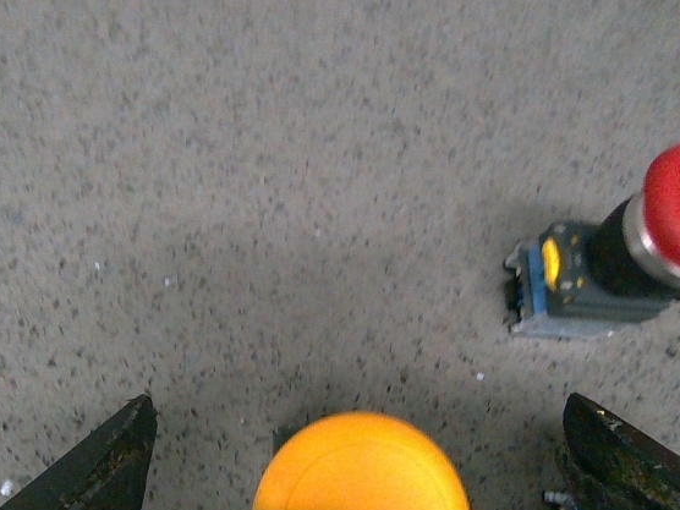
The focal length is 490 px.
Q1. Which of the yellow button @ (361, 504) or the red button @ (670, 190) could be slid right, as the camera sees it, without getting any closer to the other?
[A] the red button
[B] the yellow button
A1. A

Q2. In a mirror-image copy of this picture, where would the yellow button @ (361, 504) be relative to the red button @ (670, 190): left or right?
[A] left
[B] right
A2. B

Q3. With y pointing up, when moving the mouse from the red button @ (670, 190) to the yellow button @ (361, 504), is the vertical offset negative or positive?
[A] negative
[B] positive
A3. A

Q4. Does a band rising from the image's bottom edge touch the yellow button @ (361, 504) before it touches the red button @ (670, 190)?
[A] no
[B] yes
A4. B

